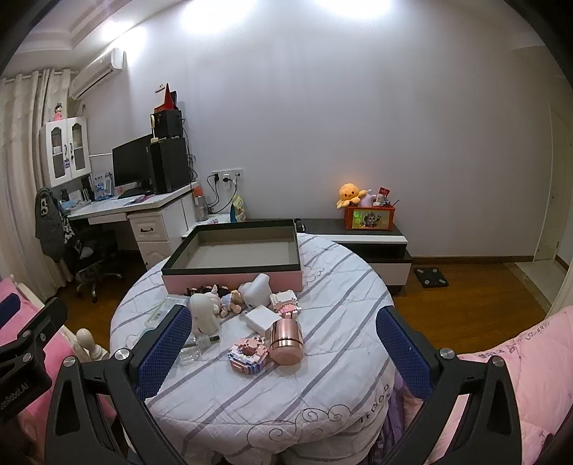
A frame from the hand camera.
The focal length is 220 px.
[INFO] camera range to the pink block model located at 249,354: 26.8 cm
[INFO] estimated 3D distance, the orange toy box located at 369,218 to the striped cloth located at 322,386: 128.1 cm
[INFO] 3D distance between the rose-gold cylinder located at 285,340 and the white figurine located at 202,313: 12.9 cm
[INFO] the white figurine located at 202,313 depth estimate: 30.2 cm
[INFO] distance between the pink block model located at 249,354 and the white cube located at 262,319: 6.8 cm
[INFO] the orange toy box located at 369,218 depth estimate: 135.2 cm
